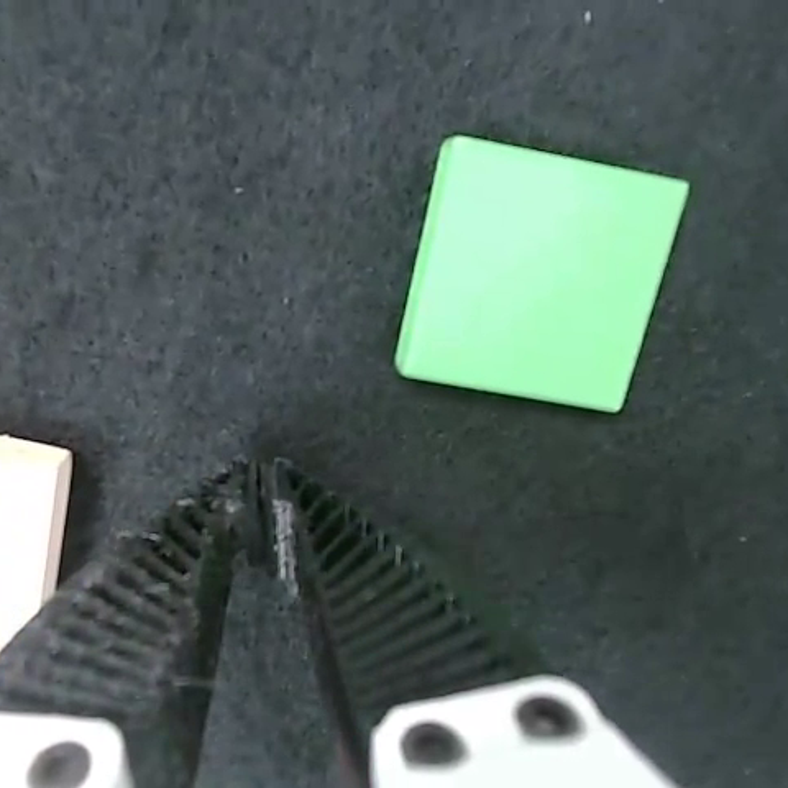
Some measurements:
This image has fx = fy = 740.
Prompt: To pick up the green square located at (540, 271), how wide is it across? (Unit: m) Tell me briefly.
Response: Measured across, the green square located at (540, 271) comes to 0.037 m.

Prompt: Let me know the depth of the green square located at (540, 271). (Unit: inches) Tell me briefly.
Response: The camera is separated from the green square located at (540, 271) by 4.4 in.

